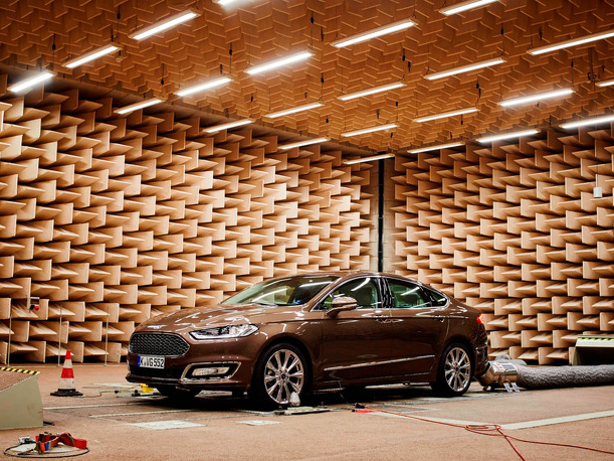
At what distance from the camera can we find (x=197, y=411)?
16.5 feet

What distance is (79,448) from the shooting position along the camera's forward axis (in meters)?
3.38

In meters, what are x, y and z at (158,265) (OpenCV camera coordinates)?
(-2.45, 0.57, 11.17)

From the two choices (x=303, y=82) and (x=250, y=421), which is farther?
(x=303, y=82)

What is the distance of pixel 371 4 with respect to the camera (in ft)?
26.3

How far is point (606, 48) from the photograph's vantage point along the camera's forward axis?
8988mm

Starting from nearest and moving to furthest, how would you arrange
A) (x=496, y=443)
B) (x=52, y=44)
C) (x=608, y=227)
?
(x=496, y=443)
(x=52, y=44)
(x=608, y=227)

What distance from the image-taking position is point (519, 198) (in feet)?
42.6

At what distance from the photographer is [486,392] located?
22.9 ft

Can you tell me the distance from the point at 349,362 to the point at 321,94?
6.27m

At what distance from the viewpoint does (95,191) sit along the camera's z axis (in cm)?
1056

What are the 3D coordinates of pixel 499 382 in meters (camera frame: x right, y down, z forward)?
(1.99, 1.57, 6.93)

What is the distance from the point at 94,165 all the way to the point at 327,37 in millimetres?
4185

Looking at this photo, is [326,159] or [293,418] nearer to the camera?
[293,418]

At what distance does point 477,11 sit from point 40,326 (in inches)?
293

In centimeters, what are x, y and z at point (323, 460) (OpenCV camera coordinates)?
(8, 110, 324)

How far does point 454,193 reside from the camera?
14.1 meters

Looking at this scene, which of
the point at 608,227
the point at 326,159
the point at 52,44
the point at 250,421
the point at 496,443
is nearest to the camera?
the point at 496,443

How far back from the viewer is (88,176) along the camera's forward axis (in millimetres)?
10363

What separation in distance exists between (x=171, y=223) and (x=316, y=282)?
600cm

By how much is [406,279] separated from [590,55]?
4.94 m

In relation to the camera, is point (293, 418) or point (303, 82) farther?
point (303, 82)

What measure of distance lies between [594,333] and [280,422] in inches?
351
